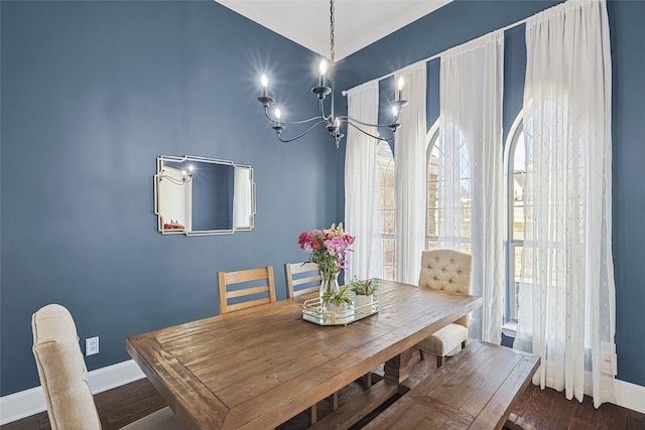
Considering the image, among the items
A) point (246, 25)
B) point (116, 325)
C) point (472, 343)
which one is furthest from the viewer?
point (246, 25)

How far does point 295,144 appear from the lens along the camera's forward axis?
12.8 feet

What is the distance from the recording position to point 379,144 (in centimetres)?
393

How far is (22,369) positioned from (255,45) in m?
3.51

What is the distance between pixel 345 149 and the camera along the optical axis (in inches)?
171

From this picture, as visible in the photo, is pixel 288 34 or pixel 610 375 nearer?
pixel 610 375

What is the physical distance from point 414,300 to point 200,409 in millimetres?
1580

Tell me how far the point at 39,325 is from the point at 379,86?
12.5ft

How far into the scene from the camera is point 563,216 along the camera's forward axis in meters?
2.43

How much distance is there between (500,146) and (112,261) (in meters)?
3.41

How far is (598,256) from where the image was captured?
226cm

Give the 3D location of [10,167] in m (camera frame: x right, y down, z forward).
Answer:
(-2.12, -0.32, 2.15)

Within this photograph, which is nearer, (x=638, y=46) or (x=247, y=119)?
(x=638, y=46)

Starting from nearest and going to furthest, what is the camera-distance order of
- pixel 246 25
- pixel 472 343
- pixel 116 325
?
pixel 472 343, pixel 116 325, pixel 246 25

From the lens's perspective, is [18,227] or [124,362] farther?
[124,362]

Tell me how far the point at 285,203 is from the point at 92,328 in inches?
85.3

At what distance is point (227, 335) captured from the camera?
1628 millimetres

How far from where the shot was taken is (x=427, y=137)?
135 inches

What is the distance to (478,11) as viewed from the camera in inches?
119

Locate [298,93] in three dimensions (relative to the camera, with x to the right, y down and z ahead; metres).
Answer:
(-0.30, -1.53, 3.97)

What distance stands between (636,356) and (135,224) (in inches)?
155

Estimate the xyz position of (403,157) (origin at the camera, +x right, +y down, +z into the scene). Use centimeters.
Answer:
(90, -64, 350)

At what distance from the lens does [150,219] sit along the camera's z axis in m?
2.76
